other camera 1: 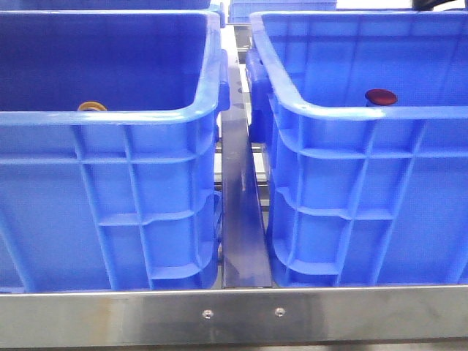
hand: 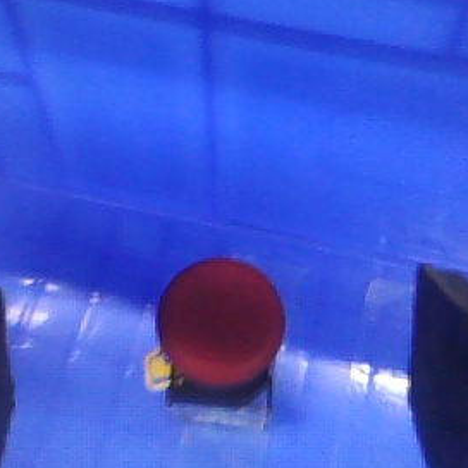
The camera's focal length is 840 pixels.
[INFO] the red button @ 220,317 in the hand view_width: 3.6 cm
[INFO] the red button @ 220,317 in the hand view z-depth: 23.9 cm
